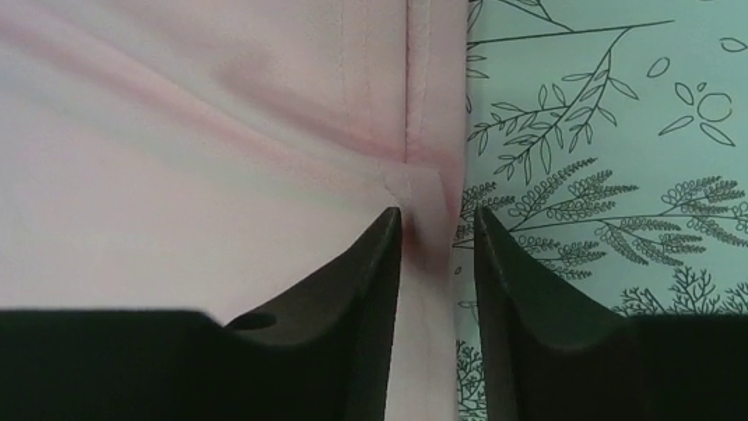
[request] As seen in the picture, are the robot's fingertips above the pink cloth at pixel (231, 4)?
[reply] no
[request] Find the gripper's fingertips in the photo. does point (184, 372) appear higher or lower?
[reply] lower
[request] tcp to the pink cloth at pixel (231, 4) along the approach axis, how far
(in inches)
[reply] 2 inches
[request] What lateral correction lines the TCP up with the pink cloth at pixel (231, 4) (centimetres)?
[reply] 6 centimetres left
